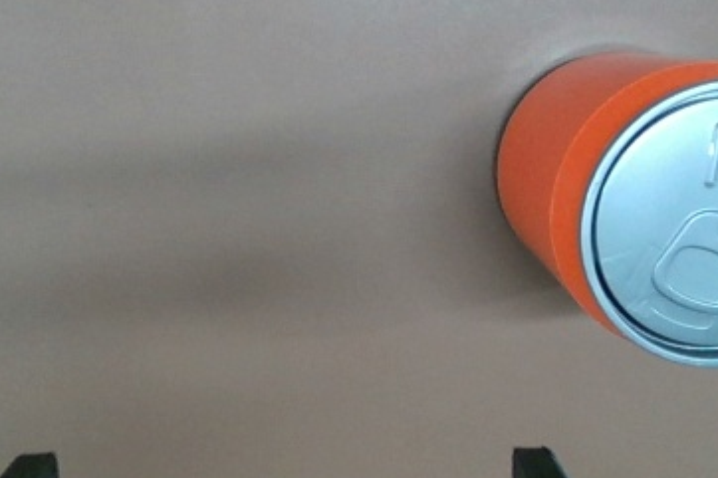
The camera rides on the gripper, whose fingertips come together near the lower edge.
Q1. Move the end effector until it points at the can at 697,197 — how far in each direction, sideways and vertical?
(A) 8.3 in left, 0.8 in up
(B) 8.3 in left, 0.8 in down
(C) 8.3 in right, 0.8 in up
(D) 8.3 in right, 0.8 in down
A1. C

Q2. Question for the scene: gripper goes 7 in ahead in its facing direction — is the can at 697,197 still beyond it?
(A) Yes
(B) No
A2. A

